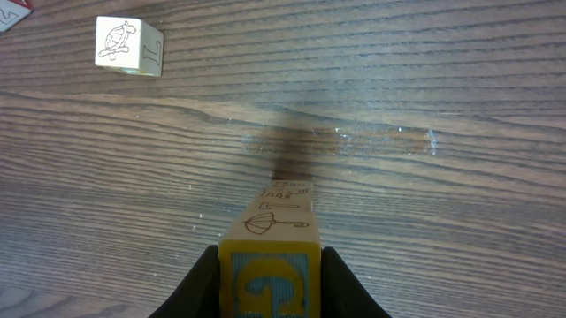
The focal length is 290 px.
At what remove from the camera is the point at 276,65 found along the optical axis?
0.646 ft

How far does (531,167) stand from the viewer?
183 mm

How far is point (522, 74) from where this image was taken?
0.180 metres

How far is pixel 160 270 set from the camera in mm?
221

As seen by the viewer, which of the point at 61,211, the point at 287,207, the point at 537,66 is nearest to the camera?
the point at 287,207

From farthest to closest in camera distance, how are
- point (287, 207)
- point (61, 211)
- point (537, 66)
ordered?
point (61, 211), point (537, 66), point (287, 207)

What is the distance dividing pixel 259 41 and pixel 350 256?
6.42 inches

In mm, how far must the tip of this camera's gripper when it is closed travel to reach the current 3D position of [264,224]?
13

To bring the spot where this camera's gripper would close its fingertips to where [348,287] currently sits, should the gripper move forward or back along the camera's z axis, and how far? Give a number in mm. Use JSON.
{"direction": "back", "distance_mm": 27}

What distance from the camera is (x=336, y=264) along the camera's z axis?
79 millimetres

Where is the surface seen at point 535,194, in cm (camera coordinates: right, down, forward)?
(16.6, 2.4, 18.5)

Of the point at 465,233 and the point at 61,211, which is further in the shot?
the point at 61,211

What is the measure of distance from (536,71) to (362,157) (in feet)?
0.391

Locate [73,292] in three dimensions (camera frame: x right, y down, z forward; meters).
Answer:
(-0.168, 0.110, 0.231)

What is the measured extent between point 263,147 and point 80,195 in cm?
15.2

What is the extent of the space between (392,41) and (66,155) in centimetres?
25.4

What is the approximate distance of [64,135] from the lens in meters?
0.220

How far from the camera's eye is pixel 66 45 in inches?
8.42

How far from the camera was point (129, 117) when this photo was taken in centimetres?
21.3

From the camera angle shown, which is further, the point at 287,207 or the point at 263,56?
the point at 263,56

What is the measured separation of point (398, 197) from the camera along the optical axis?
19.5 cm

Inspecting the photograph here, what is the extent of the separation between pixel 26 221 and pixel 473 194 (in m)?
0.338

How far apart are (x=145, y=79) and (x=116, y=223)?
0.369 ft

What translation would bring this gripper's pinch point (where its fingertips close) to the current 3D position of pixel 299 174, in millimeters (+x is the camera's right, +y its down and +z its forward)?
(13, -23, 107)

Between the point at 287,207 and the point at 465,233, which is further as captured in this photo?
the point at 465,233

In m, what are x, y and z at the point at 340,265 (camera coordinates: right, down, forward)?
(0.017, 0.030, 0.079)

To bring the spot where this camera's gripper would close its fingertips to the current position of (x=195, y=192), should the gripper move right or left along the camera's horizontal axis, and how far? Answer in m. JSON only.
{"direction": "left", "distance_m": 0.063}
